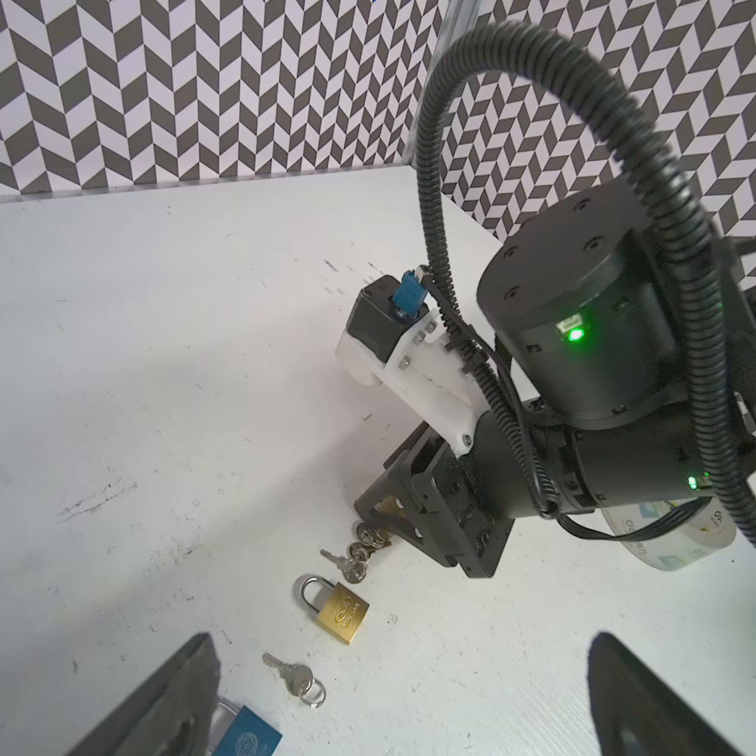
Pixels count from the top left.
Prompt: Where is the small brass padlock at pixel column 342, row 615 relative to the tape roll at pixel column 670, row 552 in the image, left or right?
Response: left

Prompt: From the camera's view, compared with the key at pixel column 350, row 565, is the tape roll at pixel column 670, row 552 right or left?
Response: right

